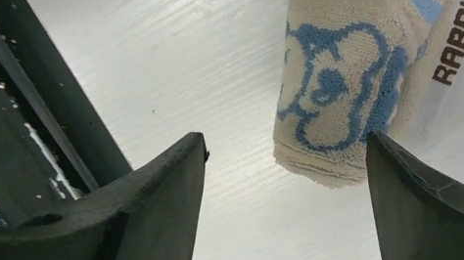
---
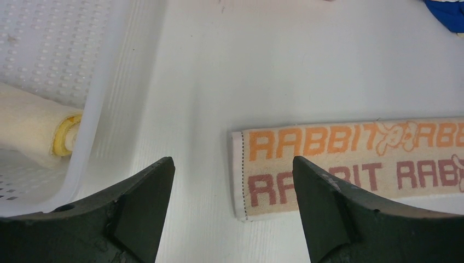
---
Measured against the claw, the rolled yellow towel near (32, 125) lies left.
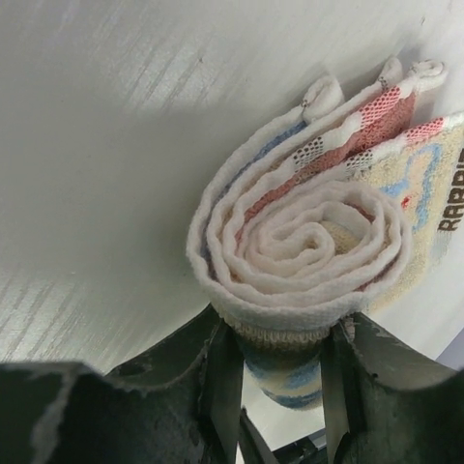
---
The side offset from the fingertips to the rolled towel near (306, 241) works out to 0.7 centimetres right.
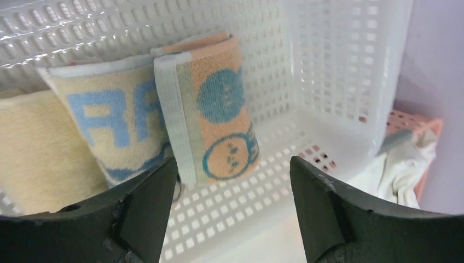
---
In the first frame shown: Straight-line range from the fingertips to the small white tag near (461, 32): 10.3 centimetres.
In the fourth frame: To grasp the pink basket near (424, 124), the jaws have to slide right.
